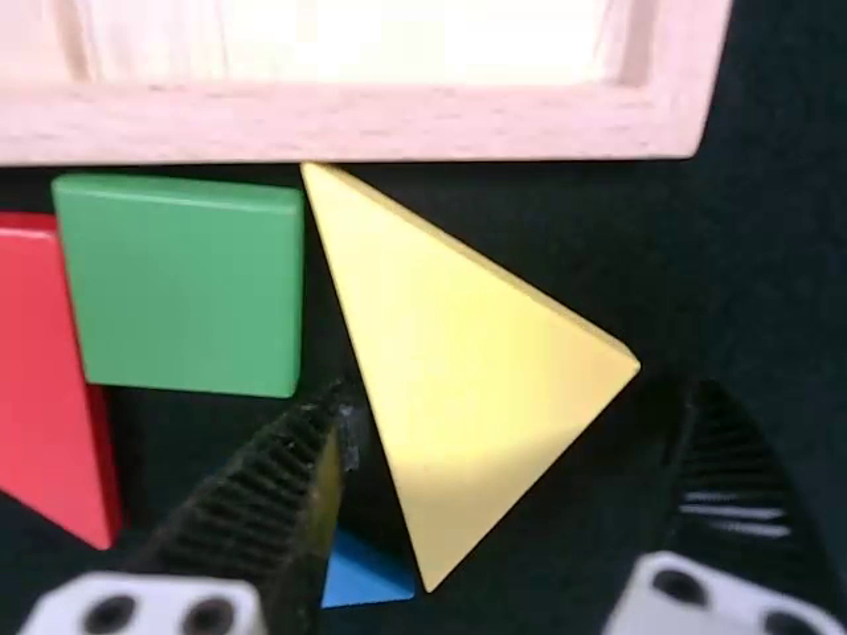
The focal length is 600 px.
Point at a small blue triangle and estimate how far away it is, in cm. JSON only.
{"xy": [364, 574], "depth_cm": 12.7}
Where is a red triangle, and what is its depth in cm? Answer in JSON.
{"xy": [46, 384], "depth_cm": 10.5}
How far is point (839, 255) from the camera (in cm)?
11.2
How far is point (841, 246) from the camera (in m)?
0.111
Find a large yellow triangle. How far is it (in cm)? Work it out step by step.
Pixel: (450, 384)
Edge pixels: (363, 378), (578, 314)
Apparent size = sqrt((578 - 363)**2 + (378 - 314)**2) = 224 px
Actual size ~ 4.1 cm
Depth = focal length * actual size / apparent size = 600 * 4.1 / 224 = 11.0 cm
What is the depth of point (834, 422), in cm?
13.1
